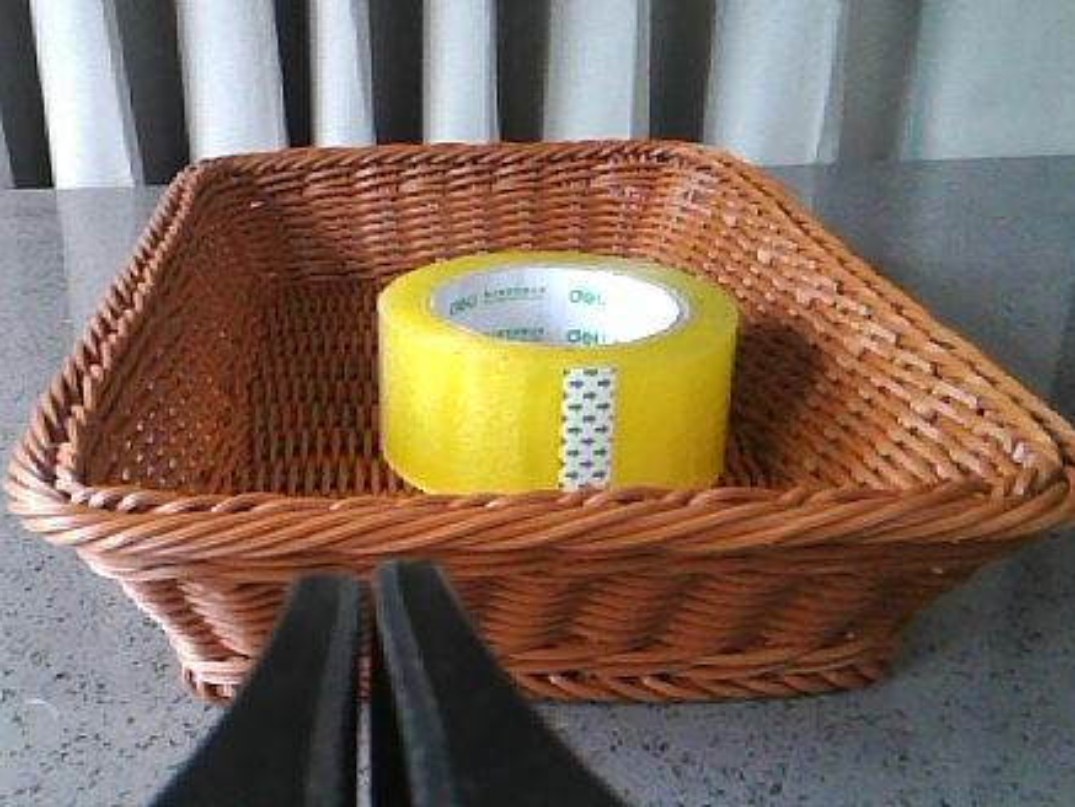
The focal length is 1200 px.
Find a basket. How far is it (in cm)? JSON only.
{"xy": [222, 527], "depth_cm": 24.3}
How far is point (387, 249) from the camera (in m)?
0.55
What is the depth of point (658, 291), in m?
0.39
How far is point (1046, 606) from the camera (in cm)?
32.7
